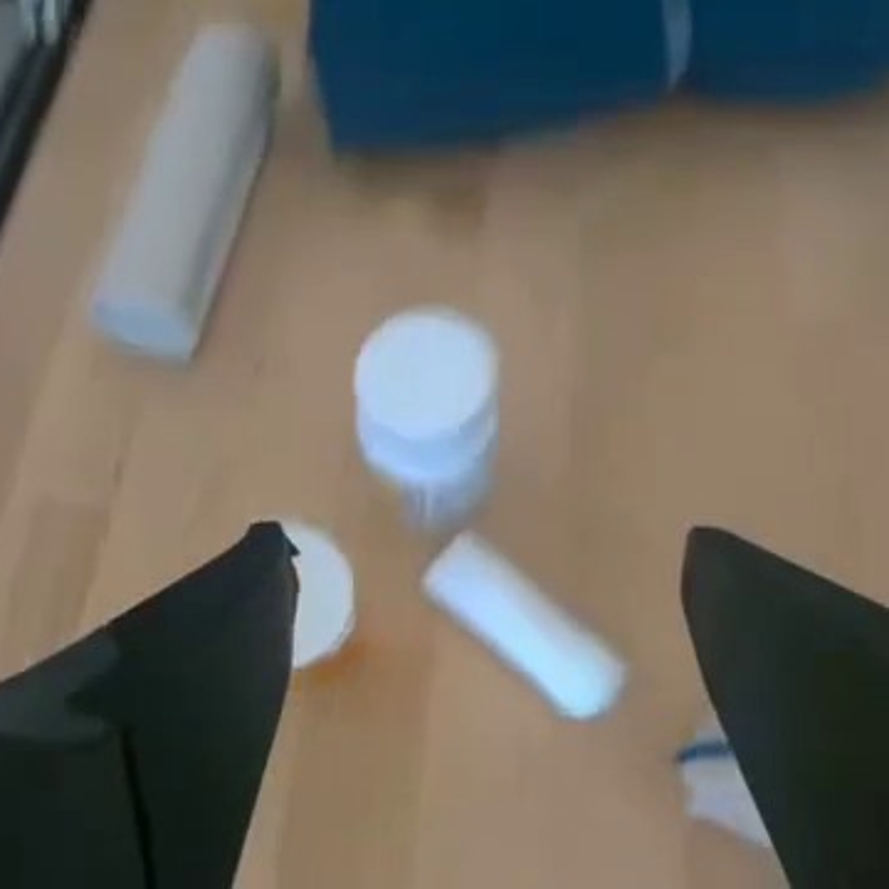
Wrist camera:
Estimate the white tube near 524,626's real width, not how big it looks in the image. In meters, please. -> 0.028 m
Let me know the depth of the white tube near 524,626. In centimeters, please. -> 28.9 cm
